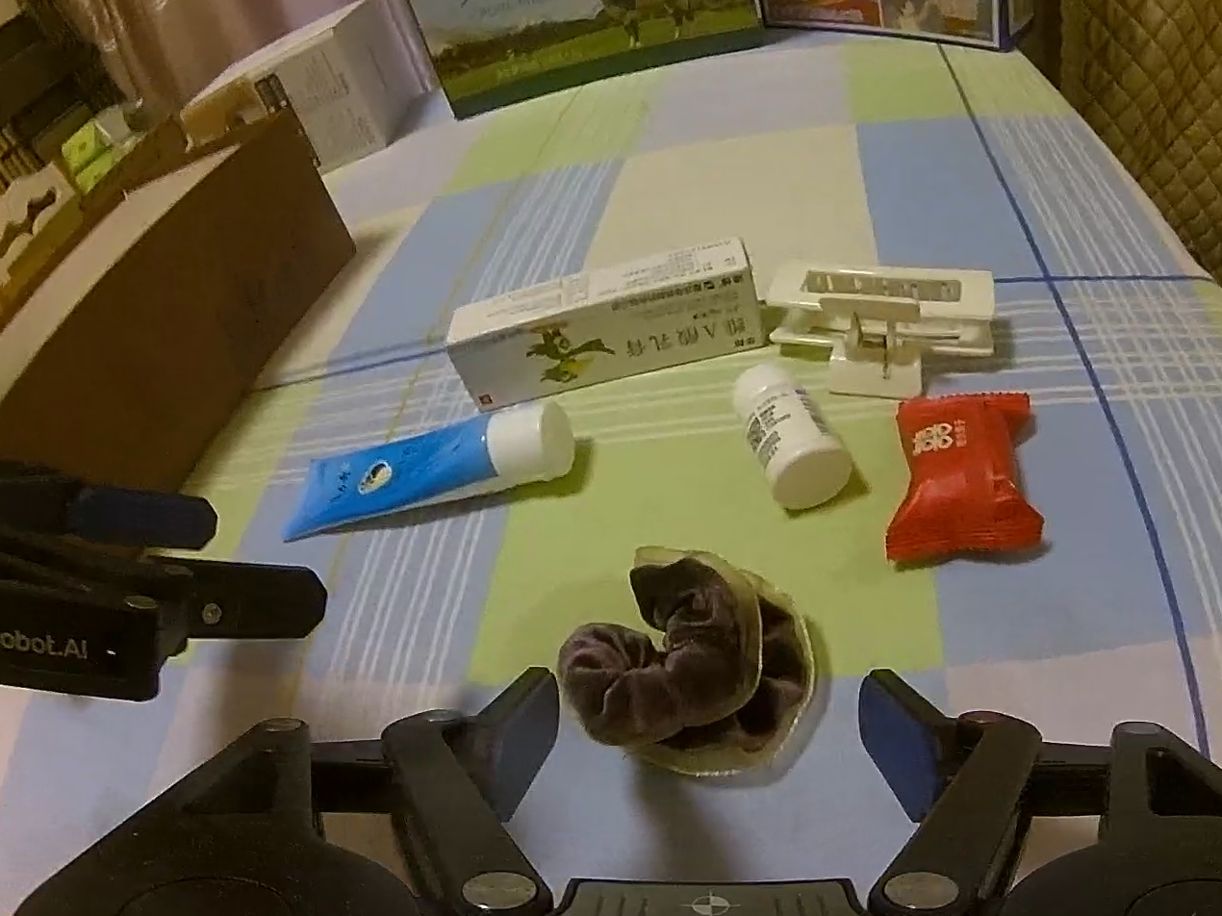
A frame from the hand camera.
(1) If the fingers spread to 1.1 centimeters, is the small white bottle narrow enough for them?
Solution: No.
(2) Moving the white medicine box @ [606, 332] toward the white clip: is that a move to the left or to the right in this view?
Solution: Right.
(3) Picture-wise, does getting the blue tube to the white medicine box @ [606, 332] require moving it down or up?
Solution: Up.
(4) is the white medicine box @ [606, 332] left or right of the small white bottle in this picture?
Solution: Left.
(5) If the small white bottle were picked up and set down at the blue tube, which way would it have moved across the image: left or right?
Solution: Left.
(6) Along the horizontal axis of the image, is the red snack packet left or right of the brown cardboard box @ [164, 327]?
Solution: Right.
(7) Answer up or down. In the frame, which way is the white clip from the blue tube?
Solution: Up.
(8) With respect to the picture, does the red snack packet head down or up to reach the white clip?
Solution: Up.
